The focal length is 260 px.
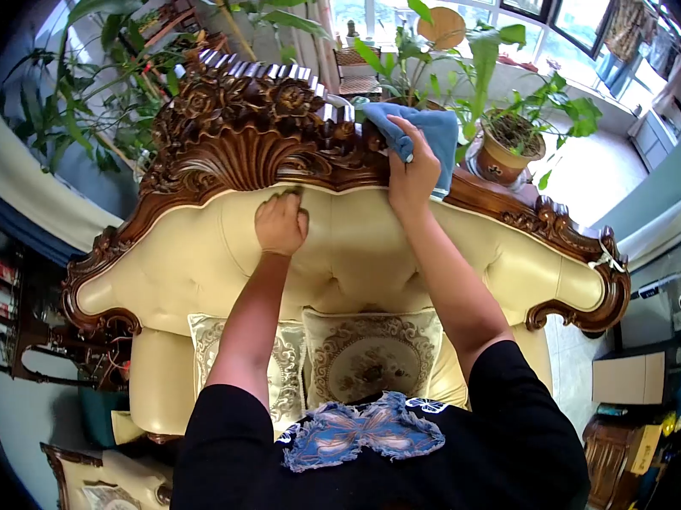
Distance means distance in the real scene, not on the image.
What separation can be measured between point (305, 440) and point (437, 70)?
806 millimetres

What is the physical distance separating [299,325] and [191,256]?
418 millimetres

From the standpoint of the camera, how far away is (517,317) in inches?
26.42

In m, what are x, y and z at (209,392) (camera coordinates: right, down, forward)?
(-0.158, 0.163, 0.251)

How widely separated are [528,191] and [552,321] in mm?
1115

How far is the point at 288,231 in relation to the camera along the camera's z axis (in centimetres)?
44.8

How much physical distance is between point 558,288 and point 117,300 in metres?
1.531

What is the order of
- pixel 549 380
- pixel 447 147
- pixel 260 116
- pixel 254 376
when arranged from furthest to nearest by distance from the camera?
1. pixel 549 380
2. pixel 447 147
3. pixel 260 116
4. pixel 254 376

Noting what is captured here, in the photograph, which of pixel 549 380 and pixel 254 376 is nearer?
pixel 254 376

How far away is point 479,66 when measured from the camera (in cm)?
22.4

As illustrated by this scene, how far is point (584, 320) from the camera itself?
0.459 m

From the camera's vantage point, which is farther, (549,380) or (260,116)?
(549,380)

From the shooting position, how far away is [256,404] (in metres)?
0.266

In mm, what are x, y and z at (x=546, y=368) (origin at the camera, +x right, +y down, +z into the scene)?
(641, 361, 572)

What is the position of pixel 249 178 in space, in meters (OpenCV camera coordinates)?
(-0.159, -0.133, 0.423)

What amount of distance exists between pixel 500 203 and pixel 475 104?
1.097 feet

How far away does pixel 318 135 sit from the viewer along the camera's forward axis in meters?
0.363

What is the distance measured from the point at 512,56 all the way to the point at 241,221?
8.174ft

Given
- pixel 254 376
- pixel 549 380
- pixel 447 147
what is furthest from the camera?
pixel 549 380

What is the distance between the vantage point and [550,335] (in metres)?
1.205

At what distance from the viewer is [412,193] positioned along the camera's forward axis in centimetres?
34.2

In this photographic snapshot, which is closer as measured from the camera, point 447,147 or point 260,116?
point 260,116

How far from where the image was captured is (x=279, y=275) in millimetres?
445
